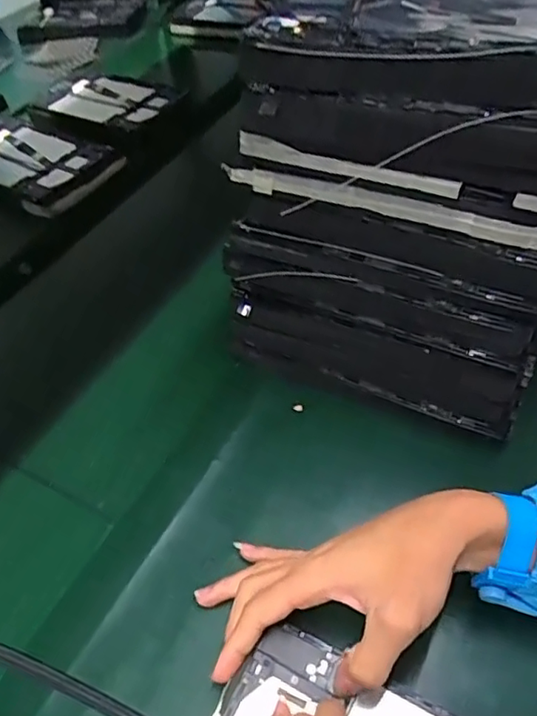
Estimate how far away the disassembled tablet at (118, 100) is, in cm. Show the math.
Opposite edges: (33, 110), (184, 95)
Real span ≈ 24.6 cm
Span in pixels = √((184 − 33)² + (110 − 95)²) = 152 px
Focal length ≈ 570 px
Depth = focal length × real span ÷ span in pixels = 570 × 24.6 ÷ 152 = 92.2 cm
